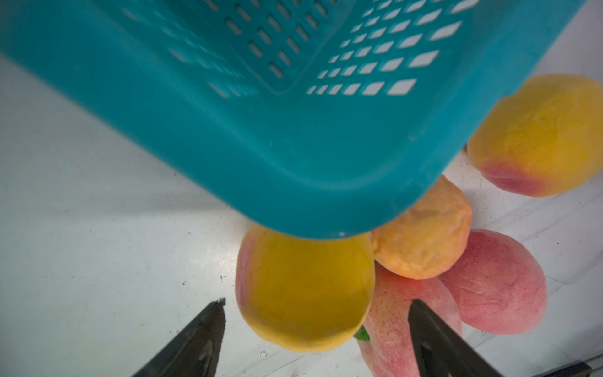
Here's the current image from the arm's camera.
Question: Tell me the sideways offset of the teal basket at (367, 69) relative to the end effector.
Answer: Roughly 2.3 cm to the right for the teal basket at (367, 69).

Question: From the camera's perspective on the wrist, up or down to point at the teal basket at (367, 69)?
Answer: Needs to go up.

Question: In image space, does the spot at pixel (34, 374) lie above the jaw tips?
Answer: No.

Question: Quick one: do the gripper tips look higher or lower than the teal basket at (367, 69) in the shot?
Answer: The gripper tips are lower in the shot.

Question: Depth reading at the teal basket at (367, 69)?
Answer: Looks like 8.8 cm.

